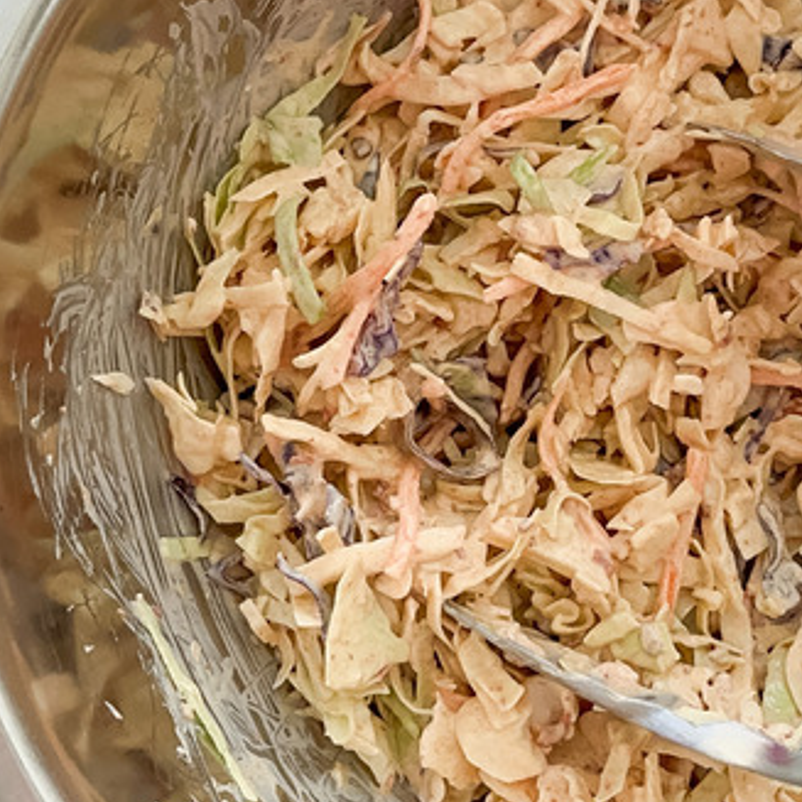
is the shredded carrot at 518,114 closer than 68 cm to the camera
yes
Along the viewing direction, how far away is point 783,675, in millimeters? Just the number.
306
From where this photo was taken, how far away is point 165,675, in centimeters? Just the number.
27.9
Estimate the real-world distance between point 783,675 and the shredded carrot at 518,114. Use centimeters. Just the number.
10.1
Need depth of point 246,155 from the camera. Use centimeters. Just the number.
29.3
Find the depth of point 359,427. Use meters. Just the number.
0.292
